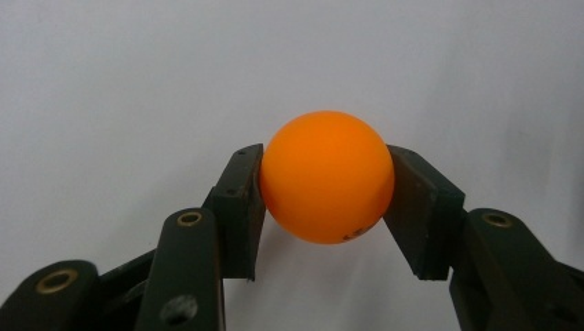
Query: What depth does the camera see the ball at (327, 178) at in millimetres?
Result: 84
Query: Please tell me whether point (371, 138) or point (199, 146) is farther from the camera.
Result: point (199, 146)
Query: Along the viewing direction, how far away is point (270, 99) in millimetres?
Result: 162
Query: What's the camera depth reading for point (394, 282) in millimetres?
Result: 133
